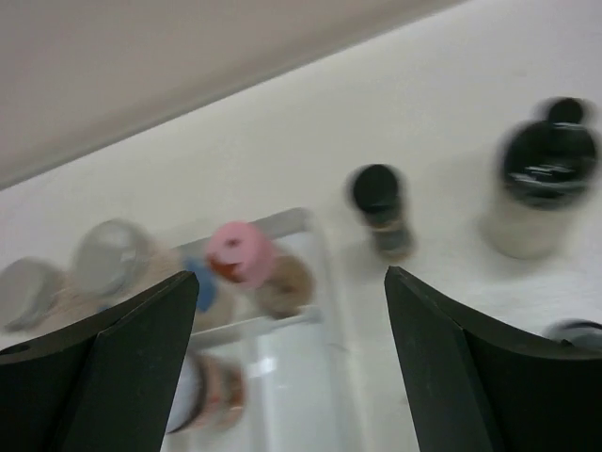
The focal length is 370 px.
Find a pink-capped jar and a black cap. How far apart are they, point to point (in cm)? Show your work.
Pink-capped jar: at (241, 254), depth: about 27.5 cm
Black cap: at (374, 185), depth: about 26.5 cm
Difference in the image plane: about 10.9 cm
Depth difference = 27.5 - 26.5 = 1.0 cm
Distance = sqrt(difference in the image plane^2 + depth difference^2) = sqrt(10.9^2 + 1.0^2) = 10.9 cm
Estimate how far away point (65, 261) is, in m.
0.51
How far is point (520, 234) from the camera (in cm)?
27.0
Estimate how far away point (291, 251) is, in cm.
38.7
